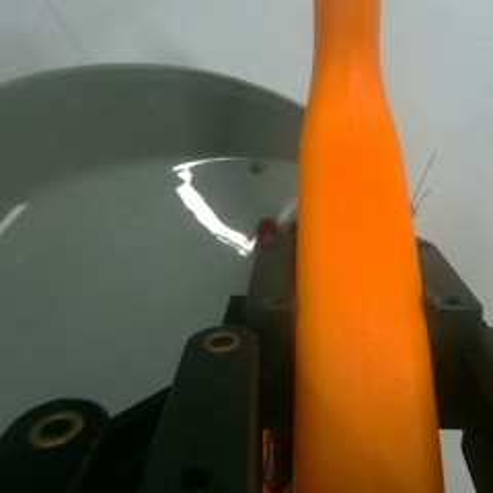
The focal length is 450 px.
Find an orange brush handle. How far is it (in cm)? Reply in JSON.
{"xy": [366, 407], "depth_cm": 6.9}
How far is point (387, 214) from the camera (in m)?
0.088
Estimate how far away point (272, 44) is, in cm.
22.2
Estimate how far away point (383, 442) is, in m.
0.067
